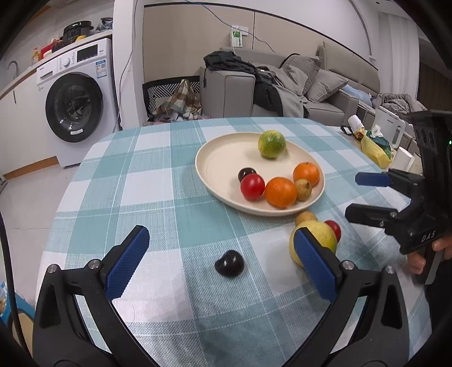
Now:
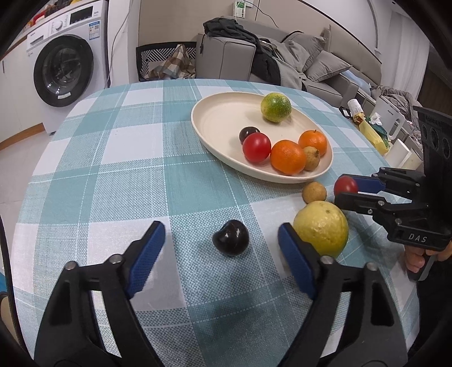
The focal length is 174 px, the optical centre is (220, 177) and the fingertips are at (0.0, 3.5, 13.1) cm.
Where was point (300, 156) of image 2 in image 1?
[290, 191]
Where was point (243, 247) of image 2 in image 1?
[239, 271]
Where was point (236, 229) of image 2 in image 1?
[233, 257]
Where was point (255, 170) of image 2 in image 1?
[251, 208]
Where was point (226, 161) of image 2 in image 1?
[226, 202]
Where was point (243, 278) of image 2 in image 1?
[240, 296]
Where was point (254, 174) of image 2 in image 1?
[251, 211]
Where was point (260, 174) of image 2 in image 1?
[255, 211]
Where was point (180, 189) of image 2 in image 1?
[188, 227]
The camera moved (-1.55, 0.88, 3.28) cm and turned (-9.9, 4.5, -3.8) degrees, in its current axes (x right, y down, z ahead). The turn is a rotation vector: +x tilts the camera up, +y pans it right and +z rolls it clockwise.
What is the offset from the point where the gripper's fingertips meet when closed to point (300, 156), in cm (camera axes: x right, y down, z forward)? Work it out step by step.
Same point in image 1: (290, 191)
Lens distortion: small
Corrected for the turn = (290, 191) rotated by (9.9, -4.5, 3.8) degrees = (274, 165)
Shift in x = 274 − 300 = -26 px
Pixels from centre = 274 − 220 = 54 px
Depth = (focal length × move right − pixels from centre × move ahead) / shift = (174 × (-1.55) − 54 × 3.28) / (-26) = (-269.7 − 177.12) / (-26) = -446.82 / (-26) = 17.2 cm
Right of the camera ≈ 8.6 cm
Down from the camera ≈ -2.2 cm
From the fingertips = (right, down, depth) − fingertips = (8.6, -2.2, 17.2) − (0.0, 3.5, 13.1) = (8.6, -5.7, 4.1) cm
Between the fingers? no
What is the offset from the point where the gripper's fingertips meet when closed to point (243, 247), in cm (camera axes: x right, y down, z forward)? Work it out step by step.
Same point in image 1: (239, 271)
Lens distortion: significant, but it mostly cancels in the depth
Corrected for the turn = (239, 271) rotated by (9.9, -4.5, 3.8) degrees = (220, 235)
Shift in x = 220 − 243 = -23 px
Pixels from centre = 220 − 220 = 0 px
Depth = (focal length × move right − pixels from centre × move ahead) / shift = (174 × (-1.55) − 0 × 3.28) / (-23) = (-269.7 − 0) / (-23) = -269.7 / (-23) = 11.7 cm
Right of the camera ≈ 1.6 cm
Down from the camera ≈ 5.1 cm
From the fingertips = (right, down, depth) − fingertips = (1.6, 5.1, 11.7) − (0.0, 3.5, 13.1) = (1.6, 1.6, -1.4) cm
Between the fingers? maybe
